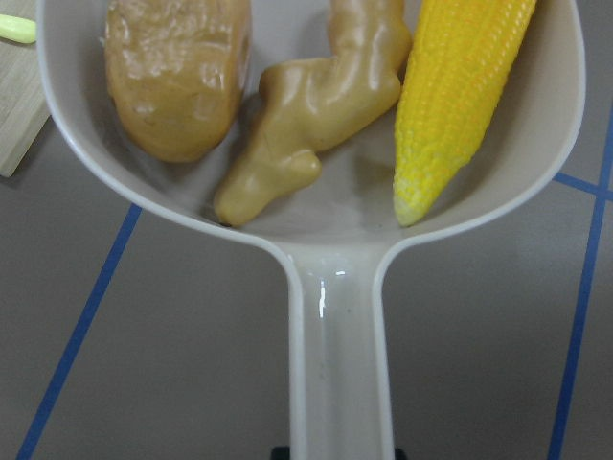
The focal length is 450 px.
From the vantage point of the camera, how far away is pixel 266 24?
199 millimetres

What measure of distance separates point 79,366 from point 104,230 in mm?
109

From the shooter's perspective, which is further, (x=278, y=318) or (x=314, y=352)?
(x=278, y=318)

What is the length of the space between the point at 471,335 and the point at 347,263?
0.919ft

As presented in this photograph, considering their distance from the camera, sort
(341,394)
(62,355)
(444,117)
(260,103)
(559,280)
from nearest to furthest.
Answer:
(341,394) → (444,117) → (260,103) → (62,355) → (559,280)

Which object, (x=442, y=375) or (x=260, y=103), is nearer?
(x=260, y=103)

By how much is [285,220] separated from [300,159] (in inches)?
1.04

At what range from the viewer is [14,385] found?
340 millimetres

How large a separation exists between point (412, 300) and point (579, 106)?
0.247 m

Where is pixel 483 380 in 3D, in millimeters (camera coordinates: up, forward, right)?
(-123, 369, 146)

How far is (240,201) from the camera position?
0.171m

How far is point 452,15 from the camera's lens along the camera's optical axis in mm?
167

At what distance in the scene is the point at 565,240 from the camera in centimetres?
40.5

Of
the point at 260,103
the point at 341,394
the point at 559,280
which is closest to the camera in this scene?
the point at 341,394

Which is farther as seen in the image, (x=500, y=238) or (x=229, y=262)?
(x=500, y=238)

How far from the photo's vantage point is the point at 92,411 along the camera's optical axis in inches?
13.41

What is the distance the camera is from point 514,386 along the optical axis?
1.217 feet

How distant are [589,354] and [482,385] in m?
0.102

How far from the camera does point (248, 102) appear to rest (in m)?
0.189

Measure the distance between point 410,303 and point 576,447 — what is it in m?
0.178

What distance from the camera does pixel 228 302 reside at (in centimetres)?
36.7

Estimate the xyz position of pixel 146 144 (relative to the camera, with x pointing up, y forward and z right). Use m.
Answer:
(0.031, 0.157, -0.057)

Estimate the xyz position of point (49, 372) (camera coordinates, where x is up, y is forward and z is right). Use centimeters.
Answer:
(-10.8, 34.4, -20.0)
